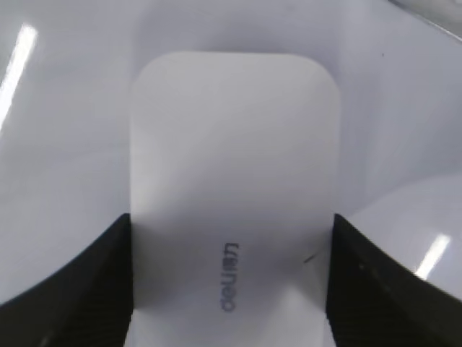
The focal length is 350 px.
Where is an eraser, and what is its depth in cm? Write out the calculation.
Pixel: (234, 181)
Edge pixels: (131, 199), (335, 199)
Span in the image = 335 − 131 = 204 px
Actual span ≈ 6.1 cm
Distance = focal length × actual span / span in the image = 350 × 6.1 / 204 = 10.5 cm
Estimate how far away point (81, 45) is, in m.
0.123
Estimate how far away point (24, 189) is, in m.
0.136
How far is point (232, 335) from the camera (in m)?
0.113
